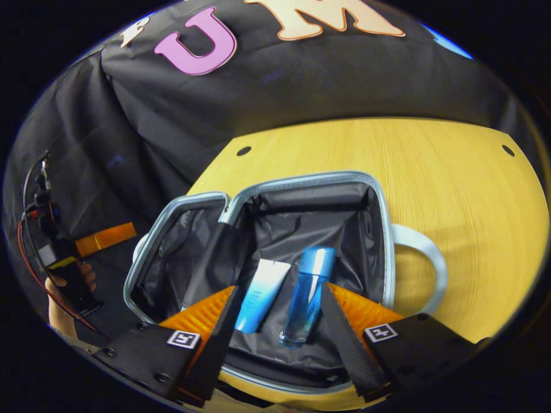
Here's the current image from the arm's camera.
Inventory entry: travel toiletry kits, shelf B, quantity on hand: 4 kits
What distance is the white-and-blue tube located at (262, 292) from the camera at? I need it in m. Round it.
Roughly 0.23 metres.
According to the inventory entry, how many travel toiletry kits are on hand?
4 kits
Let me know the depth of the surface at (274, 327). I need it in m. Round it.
The camera is 0.20 metres from the surface at (274, 327).
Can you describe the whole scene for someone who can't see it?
An open case with a black lining sits on a light wooden table, holding a blue bottle and a white-and-blue tube. Black and orange gripper fingers reach in from the bottom, and another similar device is held by a hand at the left. Behind the table hangs dark fabric with large colourful letters on it.
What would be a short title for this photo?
Packing a small case
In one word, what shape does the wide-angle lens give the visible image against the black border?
Round
